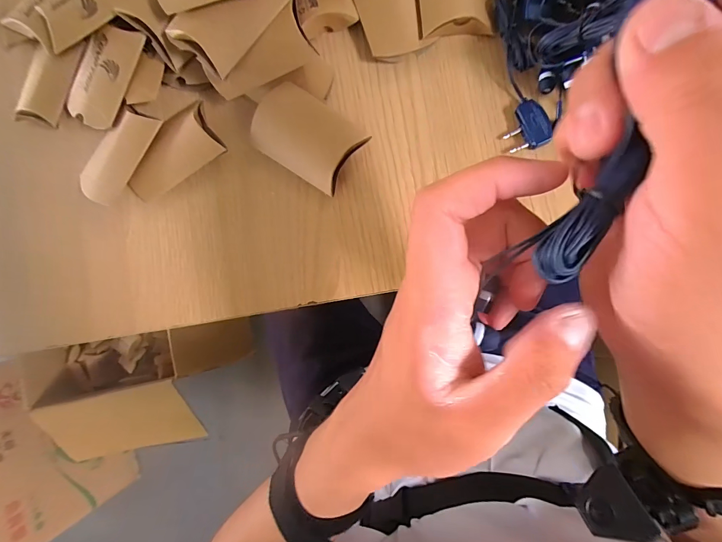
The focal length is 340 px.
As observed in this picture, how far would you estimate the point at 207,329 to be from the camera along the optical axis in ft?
2.479

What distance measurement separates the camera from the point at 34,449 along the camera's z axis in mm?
818

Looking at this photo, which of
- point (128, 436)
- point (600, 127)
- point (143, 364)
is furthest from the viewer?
point (128, 436)

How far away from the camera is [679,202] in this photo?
0.091 metres

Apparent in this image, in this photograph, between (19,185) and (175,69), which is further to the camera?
(19,185)

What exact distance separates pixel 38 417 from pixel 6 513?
0.778 feet

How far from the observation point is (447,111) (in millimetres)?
270

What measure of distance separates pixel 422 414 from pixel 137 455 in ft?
4.267

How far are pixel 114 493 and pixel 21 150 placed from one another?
3.793 ft

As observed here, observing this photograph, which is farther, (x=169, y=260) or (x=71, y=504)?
(x=71, y=504)

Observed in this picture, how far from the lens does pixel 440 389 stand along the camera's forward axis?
0.125 meters

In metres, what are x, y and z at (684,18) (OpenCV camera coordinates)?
(0.081, -0.063, 0.086)

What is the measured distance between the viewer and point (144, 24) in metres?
0.266

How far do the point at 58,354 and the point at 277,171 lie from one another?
2.877 ft

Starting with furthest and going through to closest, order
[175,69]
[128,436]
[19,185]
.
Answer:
[128,436]
[19,185]
[175,69]

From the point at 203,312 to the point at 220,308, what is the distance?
1.6cm

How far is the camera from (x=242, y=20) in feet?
0.838

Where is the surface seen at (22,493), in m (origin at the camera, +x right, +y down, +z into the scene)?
(-0.772, 0.507, 0.782)

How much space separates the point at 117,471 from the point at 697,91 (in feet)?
4.551

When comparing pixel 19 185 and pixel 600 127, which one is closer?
pixel 600 127

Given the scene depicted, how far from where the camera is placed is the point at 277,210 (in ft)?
0.938

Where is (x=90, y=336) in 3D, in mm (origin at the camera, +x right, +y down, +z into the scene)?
(-236, 57, 299)

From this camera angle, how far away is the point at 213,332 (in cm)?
76.7
